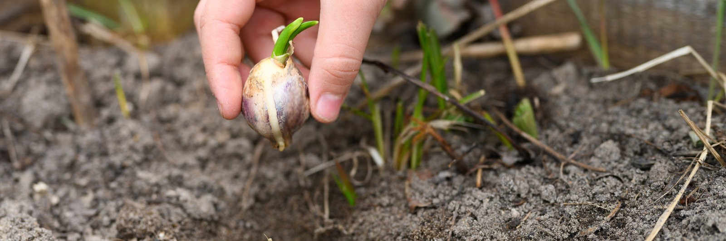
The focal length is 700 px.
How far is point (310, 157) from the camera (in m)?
0.309
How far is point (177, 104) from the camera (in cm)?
35.0
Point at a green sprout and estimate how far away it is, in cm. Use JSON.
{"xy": [288, 38], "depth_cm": 23.1}
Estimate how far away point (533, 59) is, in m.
0.357
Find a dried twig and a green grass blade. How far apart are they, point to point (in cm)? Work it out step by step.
Dried twig: pixel (546, 147), depth ≈ 26.4 cm
Green grass blade: pixel (423, 70), depth ≈ 27.6 cm
Difference in the image plane ≈ 5.4 cm
Depth difference = 27.6 - 26.4 = 1.2 cm
Straight-line distance = √(difference in the image plane² + depth difference²) = √(5.4² + 1.2²) = 5.5 cm
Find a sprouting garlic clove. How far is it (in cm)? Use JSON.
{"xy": [276, 101], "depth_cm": 23.1}
